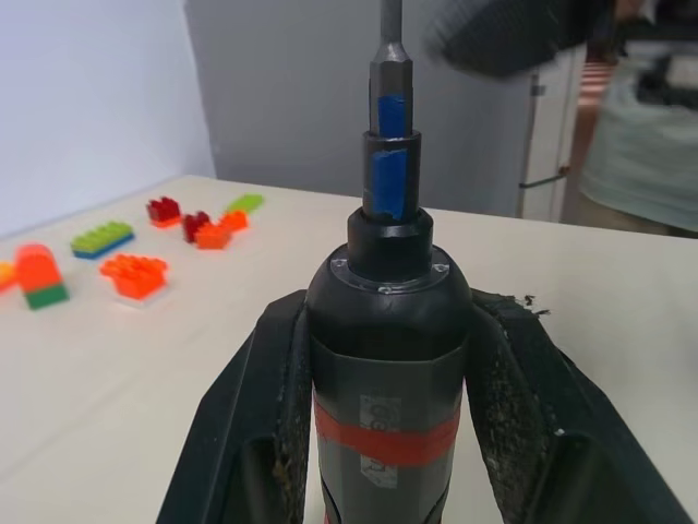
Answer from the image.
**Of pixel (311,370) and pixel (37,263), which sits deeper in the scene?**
Pixel (37,263).

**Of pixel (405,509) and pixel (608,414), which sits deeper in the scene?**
Pixel (405,509).

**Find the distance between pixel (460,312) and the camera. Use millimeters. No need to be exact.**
79 mm.

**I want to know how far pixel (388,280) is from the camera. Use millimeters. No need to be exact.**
77 mm.

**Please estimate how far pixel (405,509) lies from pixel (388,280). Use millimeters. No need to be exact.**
54 mm.

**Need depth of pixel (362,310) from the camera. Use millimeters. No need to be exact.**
75 mm.

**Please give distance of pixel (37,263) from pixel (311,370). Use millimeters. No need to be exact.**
400 mm.

